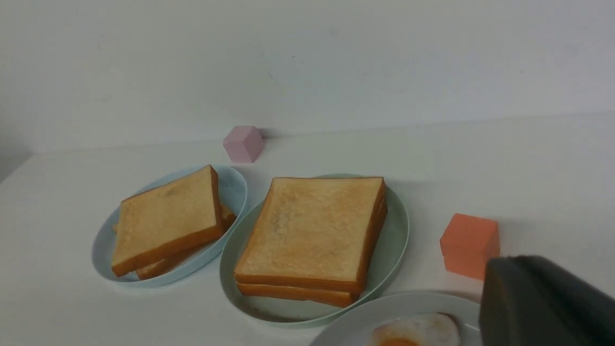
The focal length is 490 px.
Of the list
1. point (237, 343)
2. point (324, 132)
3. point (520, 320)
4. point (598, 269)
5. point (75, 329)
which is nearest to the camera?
point (520, 320)

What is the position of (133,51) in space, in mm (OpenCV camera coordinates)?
(-232, -162, 665)

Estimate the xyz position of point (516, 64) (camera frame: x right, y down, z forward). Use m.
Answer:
(0.217, -0.113, 0.503)

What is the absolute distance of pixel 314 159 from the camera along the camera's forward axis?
60.7 cm

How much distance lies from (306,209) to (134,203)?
0.779 feet

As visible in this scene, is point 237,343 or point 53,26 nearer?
point 237,343

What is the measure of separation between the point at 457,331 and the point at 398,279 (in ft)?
0.257

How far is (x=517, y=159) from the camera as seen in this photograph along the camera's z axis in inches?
19.25

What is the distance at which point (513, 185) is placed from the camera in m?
0.461

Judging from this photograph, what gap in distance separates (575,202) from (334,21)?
305mm

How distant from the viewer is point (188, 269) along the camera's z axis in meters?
0.499

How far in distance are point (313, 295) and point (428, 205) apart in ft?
0.492

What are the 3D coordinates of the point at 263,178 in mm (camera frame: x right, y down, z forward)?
(-55, 7, 608)

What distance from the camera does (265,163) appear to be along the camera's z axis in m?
0.634

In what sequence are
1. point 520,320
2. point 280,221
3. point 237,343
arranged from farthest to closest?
point 280,221 → point 237,343 → point 520,320

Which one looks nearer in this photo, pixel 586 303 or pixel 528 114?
pixel 586 303

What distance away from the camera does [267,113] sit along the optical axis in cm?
66.3

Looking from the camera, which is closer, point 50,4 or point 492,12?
point 492,12

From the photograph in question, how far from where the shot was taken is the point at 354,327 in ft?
1.250

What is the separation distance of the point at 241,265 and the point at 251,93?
28.6 centimetres

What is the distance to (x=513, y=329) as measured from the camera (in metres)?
0.084

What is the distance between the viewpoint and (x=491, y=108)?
547 mm

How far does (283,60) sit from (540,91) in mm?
293
